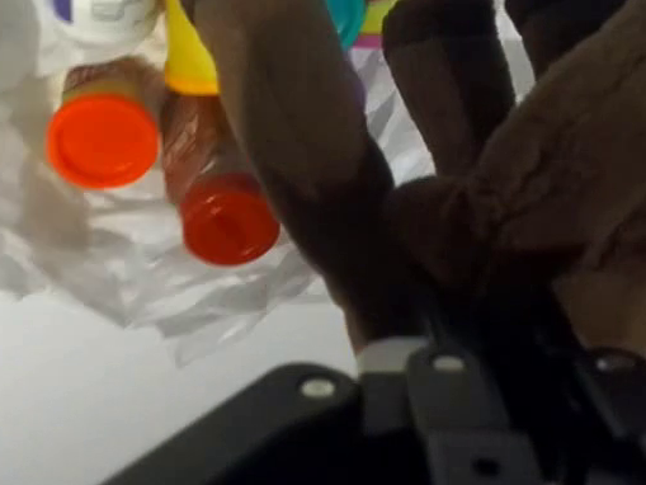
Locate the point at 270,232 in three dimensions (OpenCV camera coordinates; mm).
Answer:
(-23, -4, 414)

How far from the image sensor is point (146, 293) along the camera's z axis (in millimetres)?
462

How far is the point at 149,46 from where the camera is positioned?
441 millimetres

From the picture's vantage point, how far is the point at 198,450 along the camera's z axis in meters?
0.108

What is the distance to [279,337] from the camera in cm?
63.0

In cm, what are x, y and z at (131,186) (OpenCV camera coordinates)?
(-9.9, -3.0, 48.1)

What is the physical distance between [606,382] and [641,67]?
0.051 m

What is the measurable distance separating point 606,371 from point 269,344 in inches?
20.28

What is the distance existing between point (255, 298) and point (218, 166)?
8.5 centimetres

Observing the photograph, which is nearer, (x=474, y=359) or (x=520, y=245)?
(x=474, y=359)

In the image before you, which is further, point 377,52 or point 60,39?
point 377,52

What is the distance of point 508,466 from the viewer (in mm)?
99

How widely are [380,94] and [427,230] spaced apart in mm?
313

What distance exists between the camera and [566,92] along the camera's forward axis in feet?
0.485

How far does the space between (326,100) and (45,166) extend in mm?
325

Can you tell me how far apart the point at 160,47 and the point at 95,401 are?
0.970ft

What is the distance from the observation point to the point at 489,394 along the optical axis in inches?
4.80

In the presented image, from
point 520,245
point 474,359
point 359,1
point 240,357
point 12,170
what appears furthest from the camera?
point 240,357

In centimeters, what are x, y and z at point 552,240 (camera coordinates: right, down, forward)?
(3.7, 0.0, 15.0)

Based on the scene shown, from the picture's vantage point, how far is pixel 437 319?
0.478ft

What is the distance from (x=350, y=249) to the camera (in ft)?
0.548

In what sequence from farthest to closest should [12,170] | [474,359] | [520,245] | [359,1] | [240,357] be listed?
[240,357] → [12,170] → [359,1] → [520,245] → [474,359]

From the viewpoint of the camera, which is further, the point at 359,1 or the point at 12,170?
the point at 12,170
